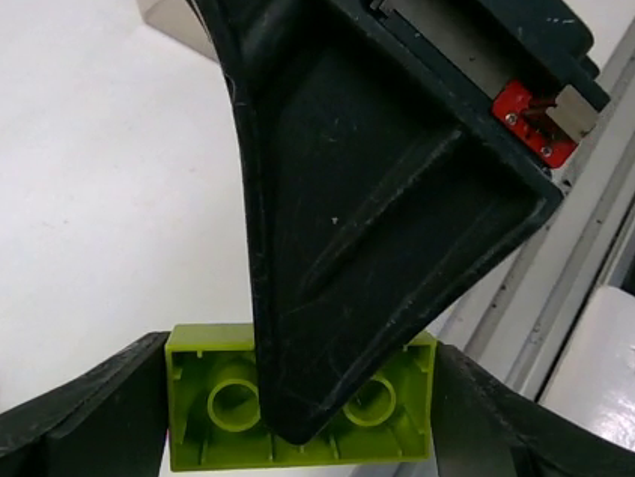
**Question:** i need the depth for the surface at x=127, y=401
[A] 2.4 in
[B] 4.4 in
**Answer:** B

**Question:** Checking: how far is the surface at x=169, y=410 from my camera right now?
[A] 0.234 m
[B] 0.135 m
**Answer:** B

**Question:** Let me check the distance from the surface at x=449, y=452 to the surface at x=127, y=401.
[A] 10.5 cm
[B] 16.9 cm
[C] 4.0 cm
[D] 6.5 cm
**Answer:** D

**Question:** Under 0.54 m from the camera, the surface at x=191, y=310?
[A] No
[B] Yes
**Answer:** B

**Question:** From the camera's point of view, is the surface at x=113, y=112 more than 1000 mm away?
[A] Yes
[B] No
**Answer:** B

